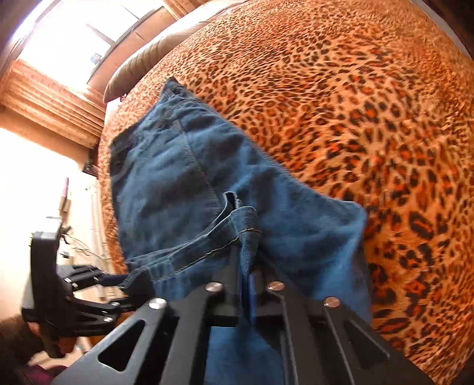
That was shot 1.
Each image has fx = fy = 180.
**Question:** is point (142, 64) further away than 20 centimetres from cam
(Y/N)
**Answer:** Y

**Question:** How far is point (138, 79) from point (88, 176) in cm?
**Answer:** 165.6

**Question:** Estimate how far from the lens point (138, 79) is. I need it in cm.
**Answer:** 50.2

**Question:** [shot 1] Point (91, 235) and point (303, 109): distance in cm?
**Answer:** 182.4

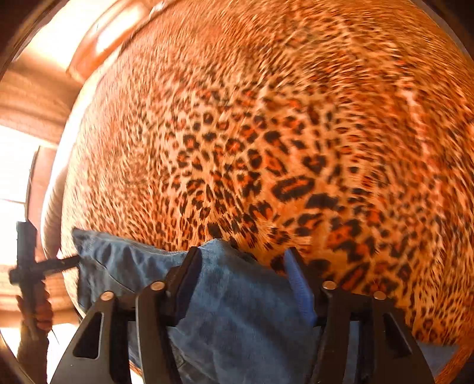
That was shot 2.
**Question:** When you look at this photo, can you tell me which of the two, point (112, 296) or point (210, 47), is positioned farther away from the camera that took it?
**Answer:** point (210, 47)

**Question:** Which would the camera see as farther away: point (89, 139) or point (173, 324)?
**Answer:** point (89, 139)

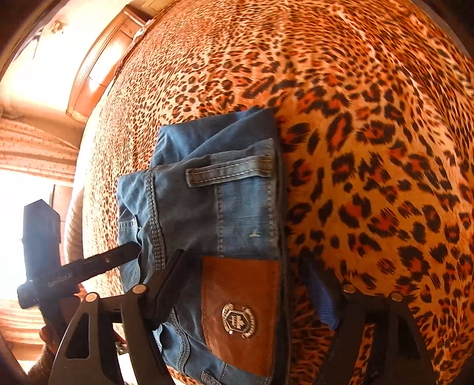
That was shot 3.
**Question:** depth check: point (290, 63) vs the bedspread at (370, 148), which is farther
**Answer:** point (290, 63)

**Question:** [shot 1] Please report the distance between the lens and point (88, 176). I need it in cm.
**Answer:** 150.6

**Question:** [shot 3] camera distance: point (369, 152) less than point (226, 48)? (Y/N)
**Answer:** Y

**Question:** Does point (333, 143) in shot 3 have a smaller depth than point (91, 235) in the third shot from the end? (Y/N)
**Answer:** Y

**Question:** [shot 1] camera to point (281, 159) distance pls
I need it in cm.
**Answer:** 16.7

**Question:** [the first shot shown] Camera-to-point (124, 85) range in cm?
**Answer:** 50.2

